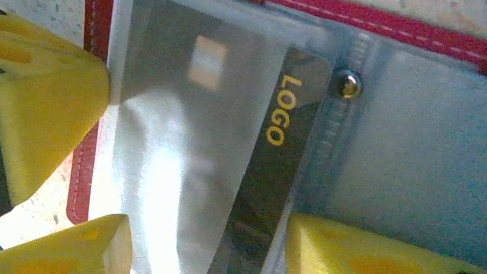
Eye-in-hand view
To touch the wallet @ (271, 98), the robot must shift its gripper 1.4 cm to the right, 3.2 cm up and 0.7 cm forward.
